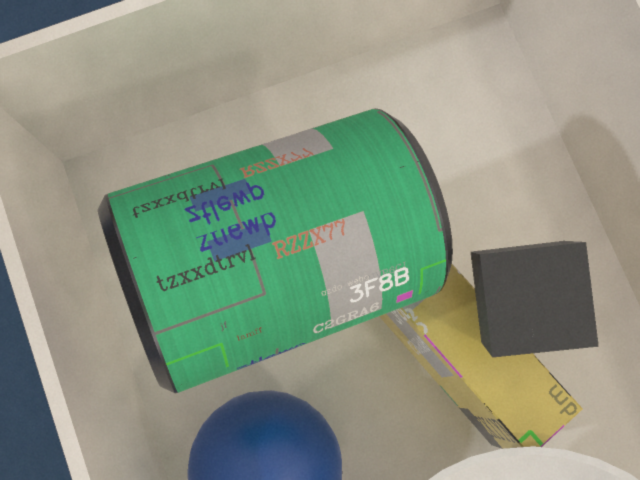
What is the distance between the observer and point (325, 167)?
0.852ft

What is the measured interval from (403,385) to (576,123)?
0.510ft

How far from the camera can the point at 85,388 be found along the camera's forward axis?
0.30 m

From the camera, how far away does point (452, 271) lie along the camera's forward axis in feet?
1.06

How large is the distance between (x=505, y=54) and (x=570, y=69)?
0.178ft

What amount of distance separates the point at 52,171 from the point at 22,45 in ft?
0.31

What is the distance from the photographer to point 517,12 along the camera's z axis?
0.41 meters

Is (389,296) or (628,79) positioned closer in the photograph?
(389,296)

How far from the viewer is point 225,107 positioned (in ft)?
1.36

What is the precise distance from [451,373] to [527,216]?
114 mm

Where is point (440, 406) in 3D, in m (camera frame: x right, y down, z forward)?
(0.059, 0.082, 0.384)

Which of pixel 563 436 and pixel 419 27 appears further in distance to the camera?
pixel 419 27

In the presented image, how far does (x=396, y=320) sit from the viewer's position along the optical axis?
352 mm

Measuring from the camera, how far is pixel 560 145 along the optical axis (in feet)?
1.34

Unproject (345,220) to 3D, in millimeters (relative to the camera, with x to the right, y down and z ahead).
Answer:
(8, -6, 254)

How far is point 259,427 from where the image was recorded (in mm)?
316

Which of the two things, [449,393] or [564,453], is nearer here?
[564,453]

